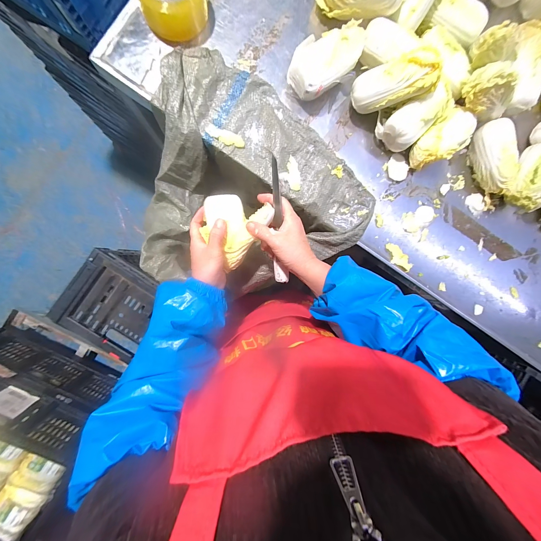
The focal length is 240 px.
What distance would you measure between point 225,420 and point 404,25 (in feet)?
2.233

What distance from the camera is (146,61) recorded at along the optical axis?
1.430 feet

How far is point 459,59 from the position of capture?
0.446 metres

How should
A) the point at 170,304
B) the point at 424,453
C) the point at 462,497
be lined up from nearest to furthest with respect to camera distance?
1. the point at 462,497
2. the point at 424,453
3. the point at 170,304

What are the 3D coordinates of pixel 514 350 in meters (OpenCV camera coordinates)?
(0.575, 0.187, 0.576)

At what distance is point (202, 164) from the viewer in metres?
0.500

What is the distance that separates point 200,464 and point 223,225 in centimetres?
28.9

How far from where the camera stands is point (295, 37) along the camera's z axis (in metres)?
0.468

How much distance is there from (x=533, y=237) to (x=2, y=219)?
186.7cm

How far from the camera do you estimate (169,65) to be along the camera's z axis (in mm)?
423

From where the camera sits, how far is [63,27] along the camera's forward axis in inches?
17.78

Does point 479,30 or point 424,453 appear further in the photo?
point 479,30

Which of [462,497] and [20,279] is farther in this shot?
[20,279]

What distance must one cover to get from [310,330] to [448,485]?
243 mm

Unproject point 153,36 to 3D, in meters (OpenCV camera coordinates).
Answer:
(-0.207, -0.413, 0.431)

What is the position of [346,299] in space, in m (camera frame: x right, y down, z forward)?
(0.102, 0.039, 0.331)

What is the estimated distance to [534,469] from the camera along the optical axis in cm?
14.5

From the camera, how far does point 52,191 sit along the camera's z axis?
3.606 feet

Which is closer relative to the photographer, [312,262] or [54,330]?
[312,262]

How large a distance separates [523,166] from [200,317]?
67.9 centimetres

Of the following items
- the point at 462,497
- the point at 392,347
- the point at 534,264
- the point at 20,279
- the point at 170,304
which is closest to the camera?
the point at 462,497

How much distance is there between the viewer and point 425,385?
0.738 feet

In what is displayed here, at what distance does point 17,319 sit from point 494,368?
1520 millimetres
